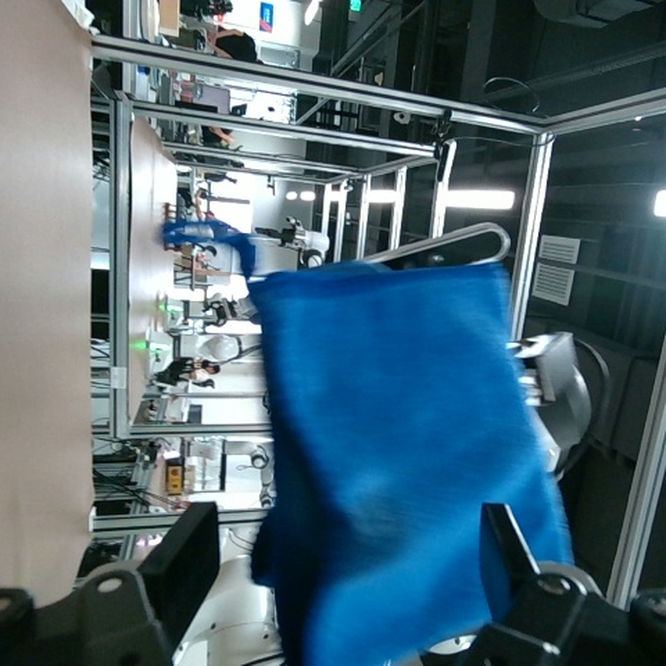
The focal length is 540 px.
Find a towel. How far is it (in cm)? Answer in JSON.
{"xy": [393, 444], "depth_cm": 19.1}
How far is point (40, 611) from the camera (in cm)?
10.8
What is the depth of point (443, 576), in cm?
17.9
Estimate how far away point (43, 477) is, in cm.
95.2
